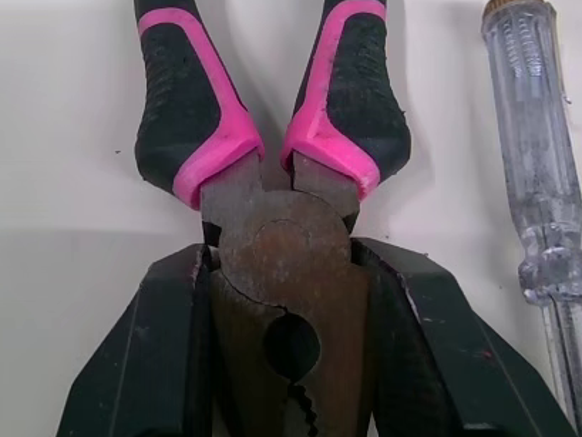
farther from lens, the spot at pixel (125, 429) or the spot at pixel (356, 360) - The spot at pixel (356, 360)
camera distance difference the spot at pixel (384, 81) vs the spot at pixel (309, 382) - 27 millimeters
the spot at pixel (140, 352) depth estimate - 64 millimeters
